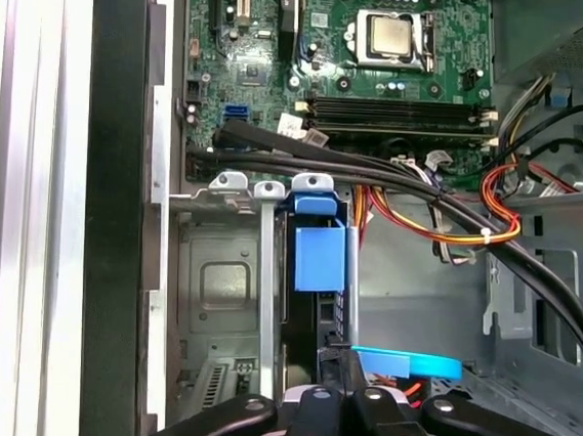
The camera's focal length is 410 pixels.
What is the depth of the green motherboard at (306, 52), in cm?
33.2
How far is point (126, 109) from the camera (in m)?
0.143
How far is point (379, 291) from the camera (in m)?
0.329
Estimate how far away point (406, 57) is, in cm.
32.0
